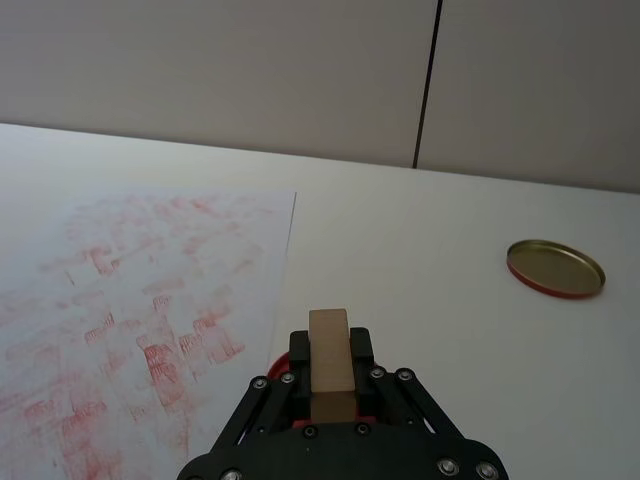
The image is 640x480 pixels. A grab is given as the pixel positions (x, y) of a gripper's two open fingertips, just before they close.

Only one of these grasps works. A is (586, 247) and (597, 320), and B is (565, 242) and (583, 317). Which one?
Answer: B

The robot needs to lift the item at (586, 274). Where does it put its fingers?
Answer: [[492, 248], [619, 297]]

